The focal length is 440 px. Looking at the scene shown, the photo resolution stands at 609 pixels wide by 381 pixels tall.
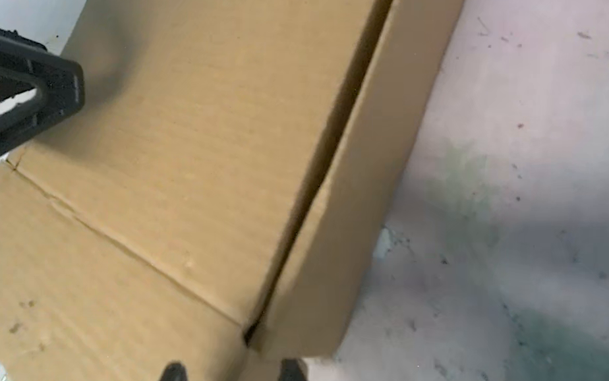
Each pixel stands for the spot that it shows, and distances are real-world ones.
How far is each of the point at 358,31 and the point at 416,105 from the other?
0.047m

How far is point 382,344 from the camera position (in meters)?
0.156

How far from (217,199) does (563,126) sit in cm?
10.6

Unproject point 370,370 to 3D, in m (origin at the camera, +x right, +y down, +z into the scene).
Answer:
(0.019, 0.052, 0.156)

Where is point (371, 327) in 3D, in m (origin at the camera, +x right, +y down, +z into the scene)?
(0.020, 0.040, 0.158)

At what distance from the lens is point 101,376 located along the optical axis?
11.4 cm

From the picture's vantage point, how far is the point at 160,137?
0.429 feet

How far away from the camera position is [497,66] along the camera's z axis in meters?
0.160

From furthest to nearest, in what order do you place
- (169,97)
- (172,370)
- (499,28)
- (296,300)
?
(499,28)
(169,97)
(296,300)
(172,370)

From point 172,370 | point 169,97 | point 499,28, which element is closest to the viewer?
point 172,370

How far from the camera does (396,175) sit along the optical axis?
15.9cm

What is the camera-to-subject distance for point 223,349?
104 millimetres

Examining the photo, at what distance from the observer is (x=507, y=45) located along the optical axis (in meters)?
0.161

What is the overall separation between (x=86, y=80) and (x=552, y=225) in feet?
0.529

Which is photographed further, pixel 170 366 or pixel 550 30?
pixel 550 30

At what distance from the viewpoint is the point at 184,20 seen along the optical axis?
14.7 cm

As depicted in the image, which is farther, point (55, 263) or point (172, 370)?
point (55, 263)

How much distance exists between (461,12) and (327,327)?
4.52 inches

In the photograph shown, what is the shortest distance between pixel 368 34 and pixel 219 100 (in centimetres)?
4.6

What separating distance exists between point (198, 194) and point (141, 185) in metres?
0.020

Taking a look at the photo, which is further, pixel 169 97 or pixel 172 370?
pixel 169 97

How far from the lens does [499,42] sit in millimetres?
162

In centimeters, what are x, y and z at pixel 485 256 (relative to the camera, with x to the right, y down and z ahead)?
(5.2, 1.7, 14.9)
